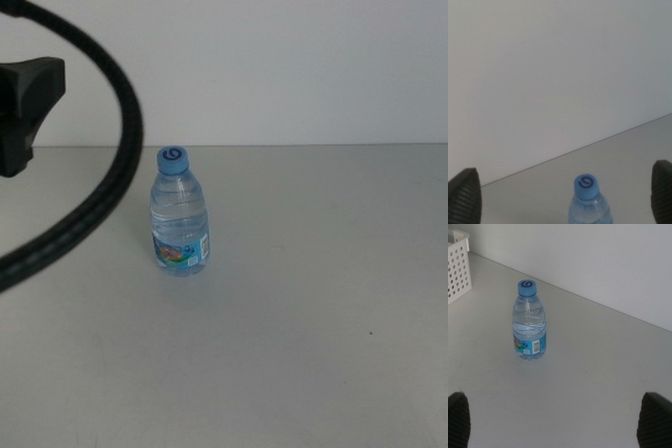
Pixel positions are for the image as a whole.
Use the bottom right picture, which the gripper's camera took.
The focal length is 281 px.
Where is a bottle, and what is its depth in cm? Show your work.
Location: (530, 323)
Opposite edges: (512, 319), (545, 319)
Span in the image = 545 - 512 = 33 px
Real span ~ 5.9 cm
Depth = focal length * real span / span in the image = 281 * 5.9 / 33 = 50.2 cm
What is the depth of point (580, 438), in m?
0.453
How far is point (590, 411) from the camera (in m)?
0.488
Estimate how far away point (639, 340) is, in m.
0.612
